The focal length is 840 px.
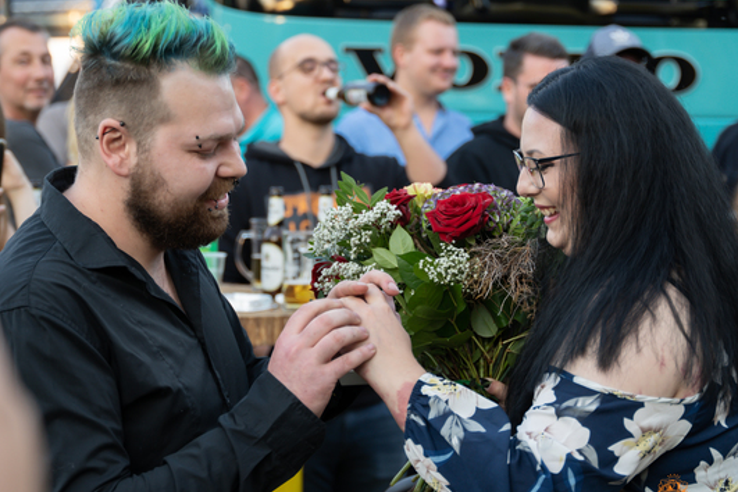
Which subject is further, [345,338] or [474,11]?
[474,11]

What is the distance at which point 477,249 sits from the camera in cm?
196

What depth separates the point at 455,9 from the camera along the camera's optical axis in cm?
596

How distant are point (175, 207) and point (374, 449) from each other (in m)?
2.14

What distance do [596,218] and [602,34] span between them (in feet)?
13.1

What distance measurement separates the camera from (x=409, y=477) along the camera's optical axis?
2.23 m

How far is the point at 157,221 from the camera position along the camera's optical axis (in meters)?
1.81

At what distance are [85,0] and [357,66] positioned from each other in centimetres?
1778

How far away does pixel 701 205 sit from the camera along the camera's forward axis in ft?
5.57

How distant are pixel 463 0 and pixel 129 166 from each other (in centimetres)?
461

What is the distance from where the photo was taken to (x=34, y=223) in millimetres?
1806

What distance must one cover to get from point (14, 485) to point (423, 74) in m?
4.93

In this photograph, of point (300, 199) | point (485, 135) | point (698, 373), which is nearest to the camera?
point (698, 373)

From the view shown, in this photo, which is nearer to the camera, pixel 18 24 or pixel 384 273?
pixel 384 273

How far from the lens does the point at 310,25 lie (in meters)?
5.79

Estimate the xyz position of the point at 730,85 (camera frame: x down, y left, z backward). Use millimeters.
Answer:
(-1170, -2634, -6053)

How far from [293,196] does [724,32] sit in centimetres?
365

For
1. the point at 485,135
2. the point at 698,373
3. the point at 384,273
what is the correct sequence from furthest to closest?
the point at 485,135 > the point at 384,273 > the point at 698,373

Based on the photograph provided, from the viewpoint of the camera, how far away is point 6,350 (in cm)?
152

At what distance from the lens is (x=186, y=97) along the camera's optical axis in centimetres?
178

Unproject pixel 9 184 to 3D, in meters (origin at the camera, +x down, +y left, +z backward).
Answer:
(-0.29, 1.70, -3.99)

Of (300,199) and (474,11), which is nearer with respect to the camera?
(300,199)

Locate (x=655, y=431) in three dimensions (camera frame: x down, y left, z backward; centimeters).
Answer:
(34, -53, -154)
